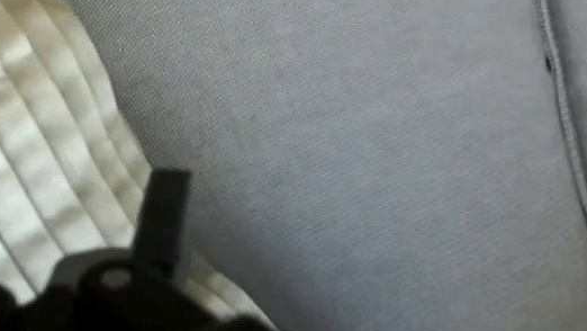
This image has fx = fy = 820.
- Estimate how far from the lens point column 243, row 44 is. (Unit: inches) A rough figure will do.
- roughly 14 in
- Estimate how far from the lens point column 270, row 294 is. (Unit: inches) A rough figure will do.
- roughly 15 in
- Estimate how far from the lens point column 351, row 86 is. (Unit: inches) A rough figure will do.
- roughly 14 in
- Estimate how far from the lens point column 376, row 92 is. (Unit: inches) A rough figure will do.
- roughly 14 in
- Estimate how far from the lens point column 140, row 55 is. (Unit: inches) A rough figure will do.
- roughly 13 in
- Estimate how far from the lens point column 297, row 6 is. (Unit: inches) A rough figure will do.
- roughly 14 in
